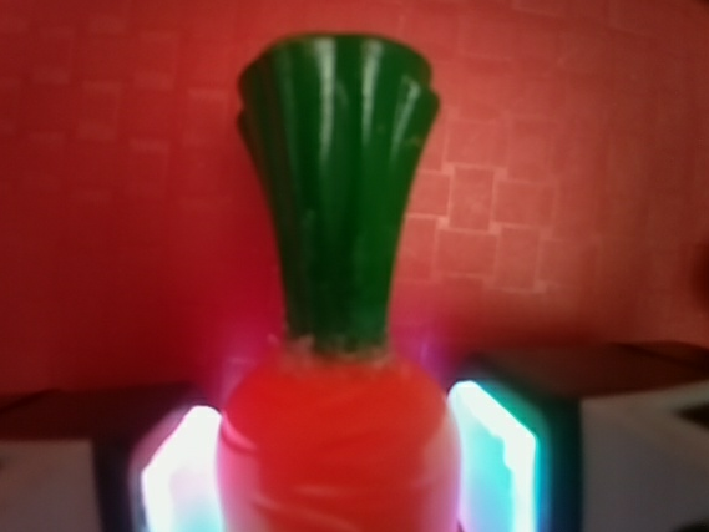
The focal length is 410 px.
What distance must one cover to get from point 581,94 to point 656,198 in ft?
0.098

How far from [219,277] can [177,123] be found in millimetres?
33

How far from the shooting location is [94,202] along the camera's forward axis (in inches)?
3.24

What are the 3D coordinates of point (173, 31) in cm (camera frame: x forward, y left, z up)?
(8.2, 3.8, 4.9)

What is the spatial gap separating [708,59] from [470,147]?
0.219 feet

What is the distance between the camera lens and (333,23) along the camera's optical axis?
0.085 meters

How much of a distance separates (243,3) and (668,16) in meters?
0.099

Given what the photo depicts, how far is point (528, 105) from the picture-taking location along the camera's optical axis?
0.090m

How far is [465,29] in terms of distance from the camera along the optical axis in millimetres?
88

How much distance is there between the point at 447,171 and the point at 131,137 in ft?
0.221

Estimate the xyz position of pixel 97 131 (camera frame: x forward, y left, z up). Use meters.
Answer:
(0.081, 0.054, 0.028)

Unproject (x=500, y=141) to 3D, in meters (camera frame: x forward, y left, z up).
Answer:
(0.090, -0.032, 0.027)

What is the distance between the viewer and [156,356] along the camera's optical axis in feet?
0.280

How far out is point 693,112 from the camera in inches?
3.66

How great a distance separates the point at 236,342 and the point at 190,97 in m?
0.052

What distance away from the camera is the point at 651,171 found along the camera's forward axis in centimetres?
9.3

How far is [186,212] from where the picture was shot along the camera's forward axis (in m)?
0.084

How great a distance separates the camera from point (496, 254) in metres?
0.091
